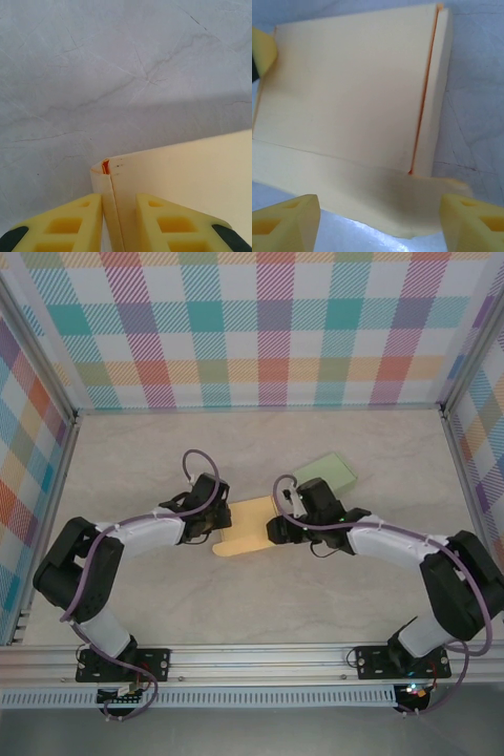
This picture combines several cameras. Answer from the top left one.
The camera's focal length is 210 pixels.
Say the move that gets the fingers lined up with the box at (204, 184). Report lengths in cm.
Shift 4.3 centimeters to the right and 0.1 centimeters up.
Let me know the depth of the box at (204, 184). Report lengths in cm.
Roughly 10.4 centimeters.
